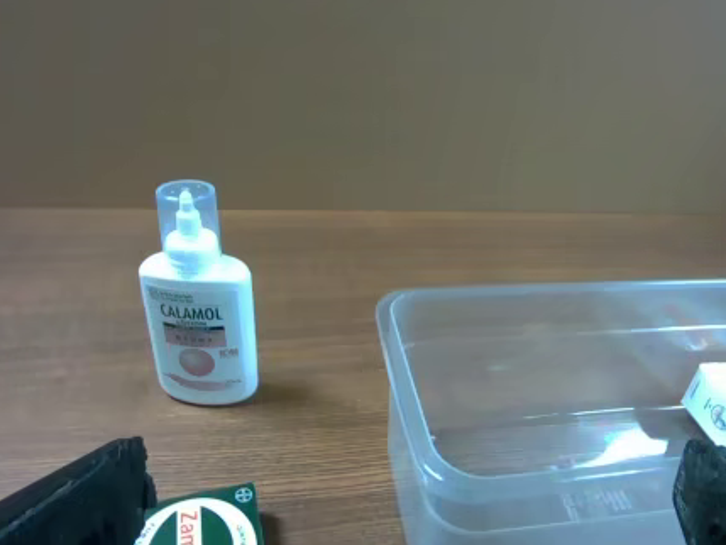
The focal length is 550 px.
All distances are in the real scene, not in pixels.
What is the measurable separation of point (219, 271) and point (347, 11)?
0.342 m

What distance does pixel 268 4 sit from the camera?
52.3cm

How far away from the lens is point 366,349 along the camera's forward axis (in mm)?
409

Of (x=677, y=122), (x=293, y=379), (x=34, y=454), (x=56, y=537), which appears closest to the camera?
(x=56, y=537)

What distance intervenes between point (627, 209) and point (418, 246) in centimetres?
30.0

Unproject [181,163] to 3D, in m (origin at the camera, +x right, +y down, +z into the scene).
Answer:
(-0.188, -0.114, 0.595)

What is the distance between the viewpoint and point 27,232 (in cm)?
55.5

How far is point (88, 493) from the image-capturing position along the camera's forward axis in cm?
8.2

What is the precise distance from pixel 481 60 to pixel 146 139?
0.353 meters

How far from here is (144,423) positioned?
340 millimetres

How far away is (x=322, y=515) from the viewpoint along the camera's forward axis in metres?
0.286

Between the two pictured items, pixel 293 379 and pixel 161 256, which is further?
pixel 293 379

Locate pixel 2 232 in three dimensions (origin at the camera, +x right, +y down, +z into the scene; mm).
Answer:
(-341, -38, 552)

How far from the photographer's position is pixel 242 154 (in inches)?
23.43

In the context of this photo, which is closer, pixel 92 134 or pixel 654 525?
pixel 654 525

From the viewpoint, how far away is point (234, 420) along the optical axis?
0.344 meters

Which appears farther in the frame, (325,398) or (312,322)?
(312,322)

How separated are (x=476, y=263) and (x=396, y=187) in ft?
0.482

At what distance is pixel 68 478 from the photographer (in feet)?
0.263

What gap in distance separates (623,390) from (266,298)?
0.929 ft

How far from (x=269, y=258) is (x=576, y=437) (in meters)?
0.316

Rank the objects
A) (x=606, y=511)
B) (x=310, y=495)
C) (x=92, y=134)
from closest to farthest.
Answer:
1. (x=606, y=511)
2. (x=310, y=495)
3. (x=92, y=134)

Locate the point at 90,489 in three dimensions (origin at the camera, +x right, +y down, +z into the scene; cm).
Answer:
(-3.9, 3.1, 8.3)
